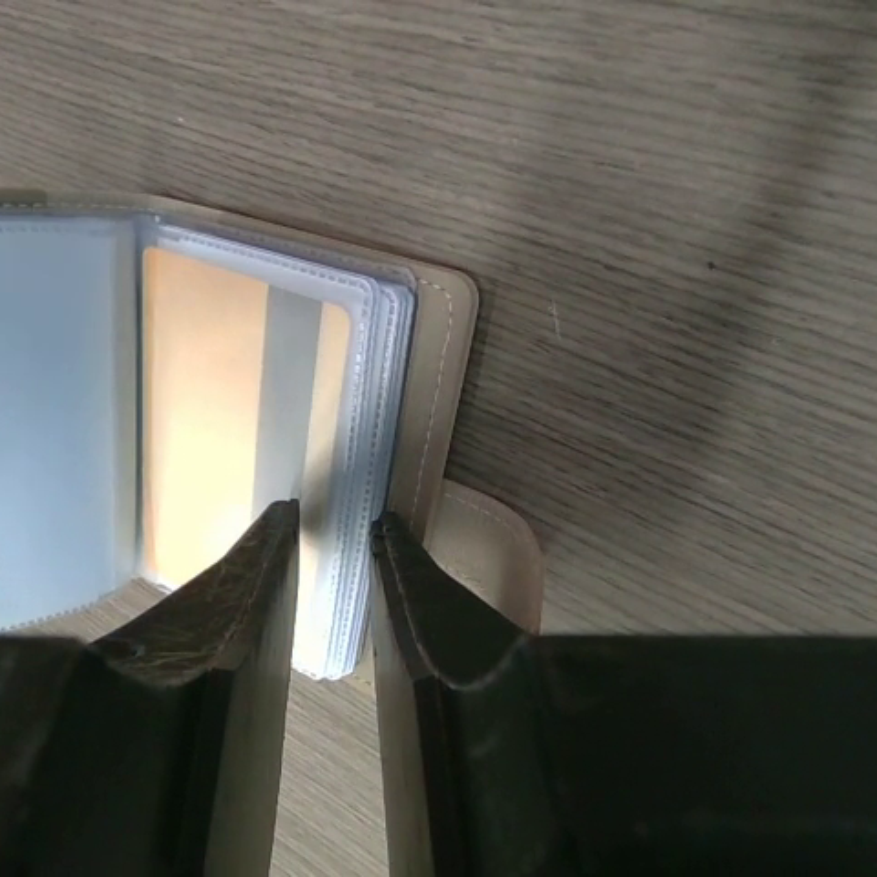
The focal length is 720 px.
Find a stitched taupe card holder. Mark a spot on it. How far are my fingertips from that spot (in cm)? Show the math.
Where the fingertips would meet: at (330, 524), depth ≈ 14.9 cm
Stitched taupe card holder: at (35, 401), depth ≈ 15.3 cm
Ahead = object depth − fingertip depth = 15.3 − 14.9 = 0.4 cm
Right of the fingertips ≈ -6.3 cm
Down from the fingertips ≈ -2.6 cm
Distance = √(ahead² + right² + down²) = √(0.4² + (-6.3)² + (-2.6)²) = 6.8 cm
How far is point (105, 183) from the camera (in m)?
0.165
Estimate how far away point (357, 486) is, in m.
0.148
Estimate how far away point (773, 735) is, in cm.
3.2
